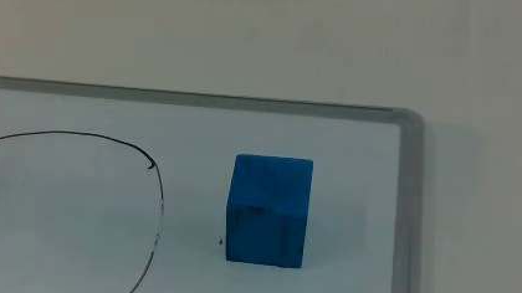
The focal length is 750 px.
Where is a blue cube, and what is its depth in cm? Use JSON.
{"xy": [269, 210], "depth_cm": 44.0}
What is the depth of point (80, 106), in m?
0.60
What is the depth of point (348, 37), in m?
0.65
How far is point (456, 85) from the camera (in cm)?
59.6
